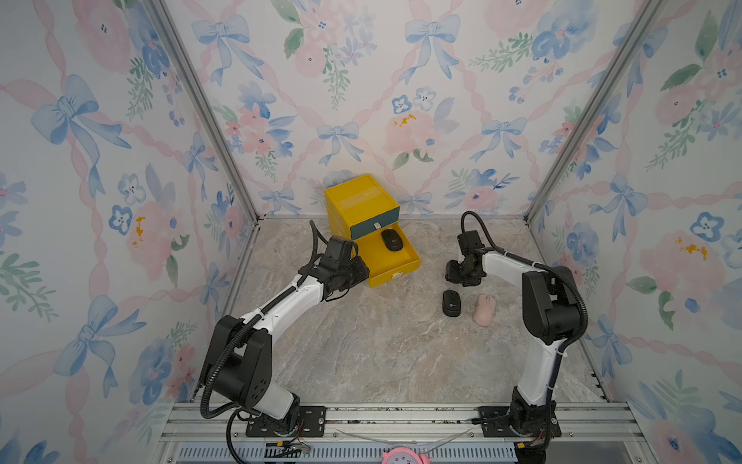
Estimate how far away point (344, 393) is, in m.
0.81
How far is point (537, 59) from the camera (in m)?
0.81
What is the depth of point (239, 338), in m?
0.42
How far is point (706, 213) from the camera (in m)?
0.59
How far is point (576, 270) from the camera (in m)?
0.99
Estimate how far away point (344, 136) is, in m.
1.00
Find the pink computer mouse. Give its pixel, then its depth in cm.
(484, 310), 94.2 cm
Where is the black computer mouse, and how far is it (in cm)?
(451, 299), 97.8 cm
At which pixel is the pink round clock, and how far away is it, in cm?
(397, 455), 69.1 cm
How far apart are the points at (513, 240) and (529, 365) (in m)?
0.64
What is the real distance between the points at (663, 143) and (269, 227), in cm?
126.0
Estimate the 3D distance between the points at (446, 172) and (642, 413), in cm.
90.3
